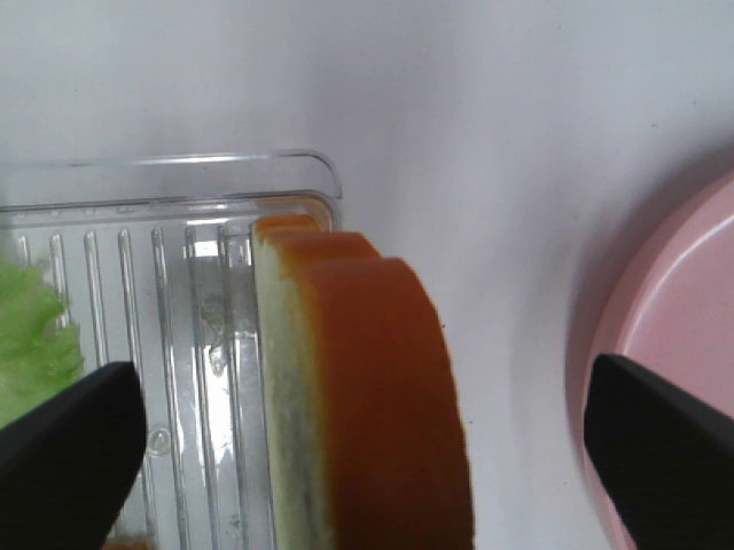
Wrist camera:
**Question:** Depth reading at the point at (198,167)? Tell me briefly.
**Answer:** The camera is 15.7 cm from the point at (198,167).

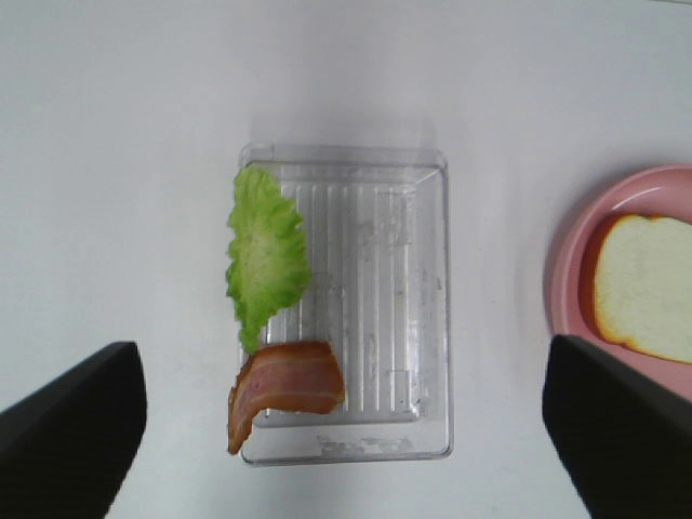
**Question:** Depth reading at the point at (363,27)? Tell me briefly.
**Answer:** The camera is 39.5 cm from the point at (363,27).

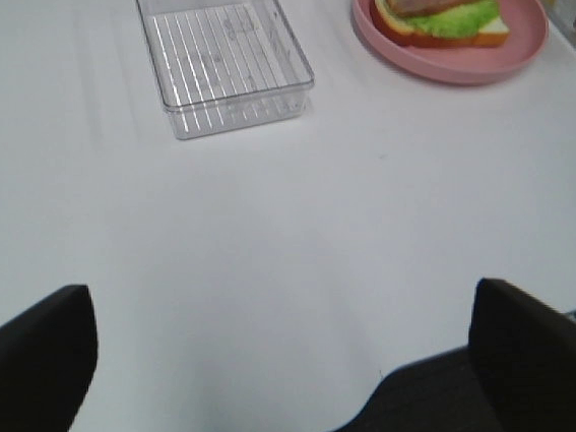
**Question:** Depth reading at the point at (535,68)? Tell me briefly.
**Answer:** The camera is 52.9 cm from the point at (535,68).

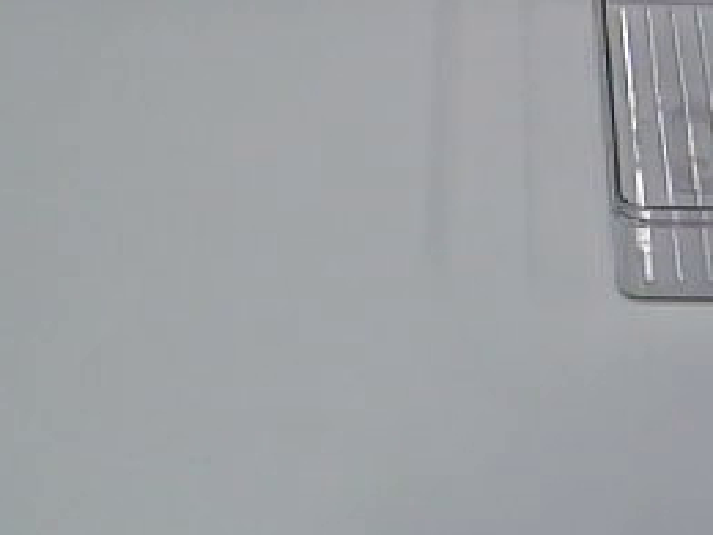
**Question:** Depth reading at the point at (489,440)? Tell me briefly.
**Answer:** The camera is 43.6 cm from the point at (489,440).

